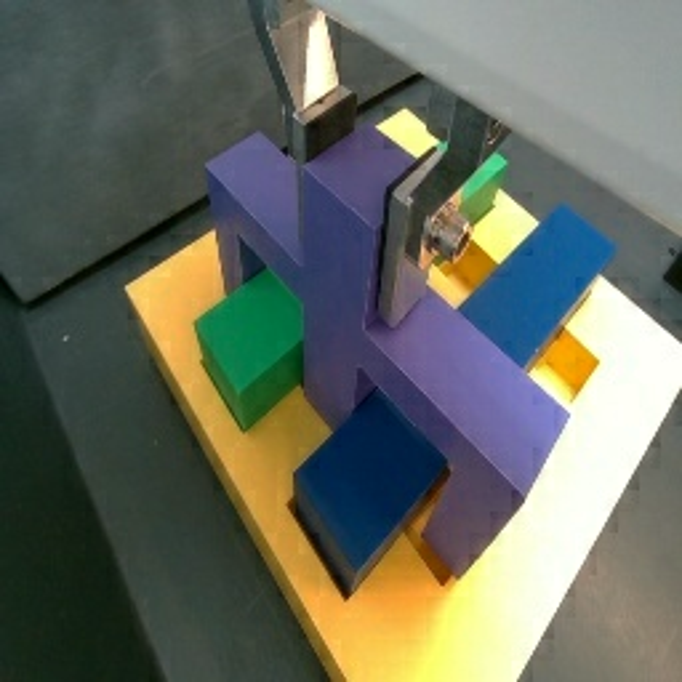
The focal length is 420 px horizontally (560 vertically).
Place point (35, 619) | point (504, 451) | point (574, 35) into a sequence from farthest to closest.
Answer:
point (35, 619) > point (504, 451) > point (574, 35)

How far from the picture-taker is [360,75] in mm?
403

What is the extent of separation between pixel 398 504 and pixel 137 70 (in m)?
0.297

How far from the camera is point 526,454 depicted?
12.5 centimetres

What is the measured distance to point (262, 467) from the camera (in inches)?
7.47

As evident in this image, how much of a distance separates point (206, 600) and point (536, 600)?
0.510 feet

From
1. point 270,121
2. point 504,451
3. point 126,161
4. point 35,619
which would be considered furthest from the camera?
point 270,121

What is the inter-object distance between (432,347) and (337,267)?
38mm

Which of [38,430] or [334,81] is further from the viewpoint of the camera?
[38,430]

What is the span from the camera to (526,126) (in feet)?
0.225

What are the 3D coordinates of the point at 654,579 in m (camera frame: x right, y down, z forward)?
(0.178, 0.098, 0.230)

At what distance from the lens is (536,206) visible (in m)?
0.367

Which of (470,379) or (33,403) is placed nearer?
(470,379)

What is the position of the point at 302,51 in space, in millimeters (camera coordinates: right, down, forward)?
(-9, -65, 122)

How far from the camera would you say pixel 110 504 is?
23.0 cm

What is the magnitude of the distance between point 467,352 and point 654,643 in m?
0.183

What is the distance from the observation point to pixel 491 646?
162 mm

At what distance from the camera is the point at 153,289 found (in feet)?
0.761

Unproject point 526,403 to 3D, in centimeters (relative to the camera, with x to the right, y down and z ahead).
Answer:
(6.2, 1.4, 13.3)

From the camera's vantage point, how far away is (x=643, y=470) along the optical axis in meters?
0.259

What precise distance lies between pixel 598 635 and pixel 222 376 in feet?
0.708

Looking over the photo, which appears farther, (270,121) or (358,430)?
(270,121)

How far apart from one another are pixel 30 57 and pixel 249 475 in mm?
258
